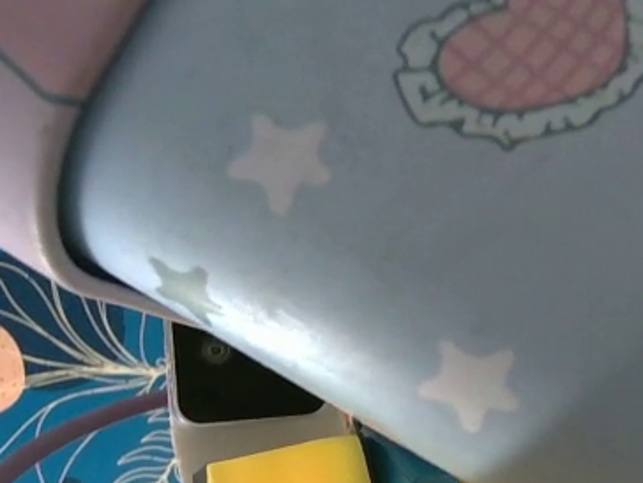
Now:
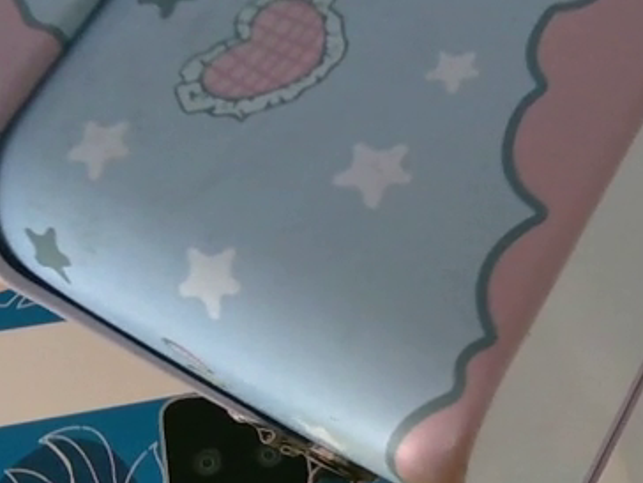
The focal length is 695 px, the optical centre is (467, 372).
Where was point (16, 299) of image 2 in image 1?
out of view
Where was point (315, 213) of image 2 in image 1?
moved
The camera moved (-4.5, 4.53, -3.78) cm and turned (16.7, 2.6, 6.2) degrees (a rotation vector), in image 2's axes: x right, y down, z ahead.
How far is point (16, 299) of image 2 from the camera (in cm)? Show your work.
Same point in image 1: out of view, so can't triangulate
Estimated depth ≈ 77.4 cm
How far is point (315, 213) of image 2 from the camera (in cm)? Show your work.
Same point in image 1: it moved, so can't triangulate
Estimated depth ≈ 6.3 cm
